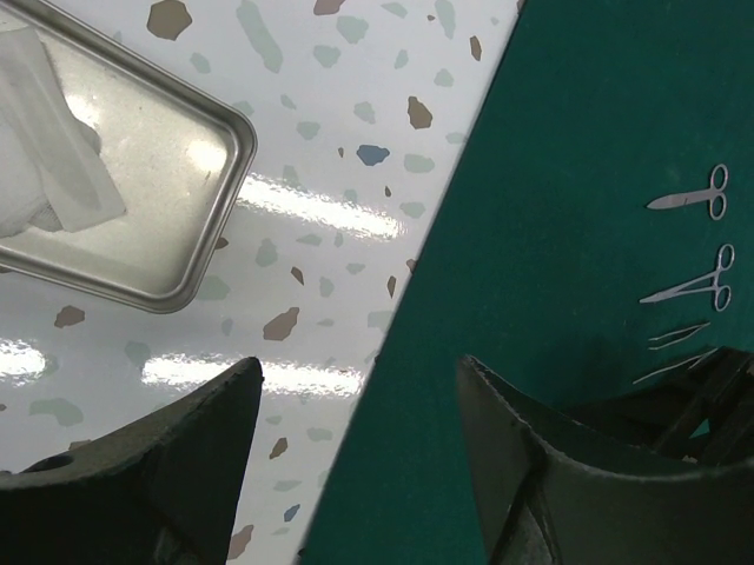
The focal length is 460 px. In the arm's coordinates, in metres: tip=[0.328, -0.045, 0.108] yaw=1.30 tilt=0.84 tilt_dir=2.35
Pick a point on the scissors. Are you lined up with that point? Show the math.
Scissors: pixel (713, 193)
Spot straight below the gripper: (273, 310)
Gap right in the image ≈ 0.420 m
Gap up in the image ≈ 0.073 m
Image right, in the arm's axes = (cos(yaw), sin(yaw)) = (cos(1.30), sin(1.30)) = (0.267, 0.964)
Image up, in the arm's axes = (-sin(yaw), cos(yaw)) = (-0.964, 0.267)
Move = gap right × image right + gap up × image up = 0.420 × (0.267, 0.964) + 0.073 × (-0.964, 0.267) = (0.042, 0.424) m
Target = tip + move = (0.328, -0.045) + (0.042, 0.424) = (0.370, 0.379) m
Length of the move = √(0.042² + 0.424²) = 0.426 m
Lined up (within 0.02 m)? 0.426 ≥ 0.02, so no
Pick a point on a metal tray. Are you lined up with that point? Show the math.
Metal tray: pixel (179, 147)
Spot straight below the gripper: (273, 310)
Gap right in the image ≈ -0.041 m
Gap up in the image ≈ 0.076 m
Image right, in the arm's axes = (cos(yaw), sin(yaw)) = (cos(1.30), sin(1.30)) = (0.267, 0.964)
Image up, in the arm's axes = (-sin(yaw), cos(yaw)) = (-0.964, 0.267)
Move = gap right × image right + gap up × image up = -0.041 × (0.267, 0.964) + 0.076 × (-0.964, 0.267) = (-0.084, -0.019) m
Target = tip + move = (0.328, -0.045) + (-0.084, -0.019) = (0.244, -0.064) m
Length of the move = √((-0.084)² + (-0.019)²) = 0.086 m
Lined up (within 0.02 m)? 0.086 ≥ 0.02, so no
